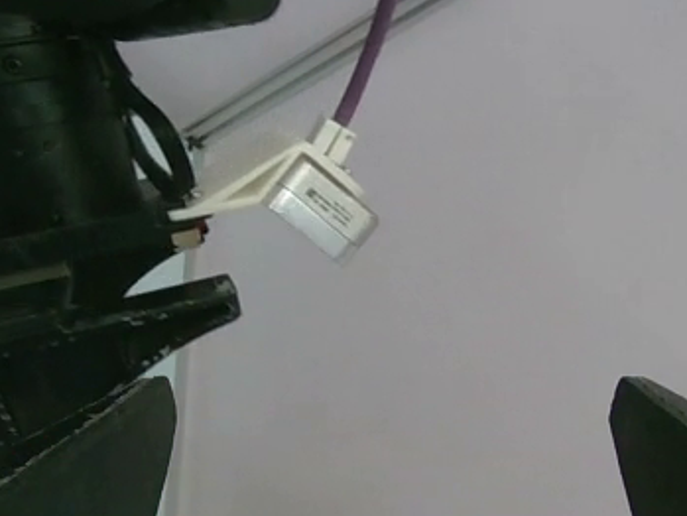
How far off is the spot at [113, 168] from whoever took this picture?
~26.4 cm
Give an estimate of the distance between the spot at [119, 335] and the spot at [343, 148].
~10.7 cm
In this picture, how far from the camera is the spot at [546, 71]?
~79.0 cm
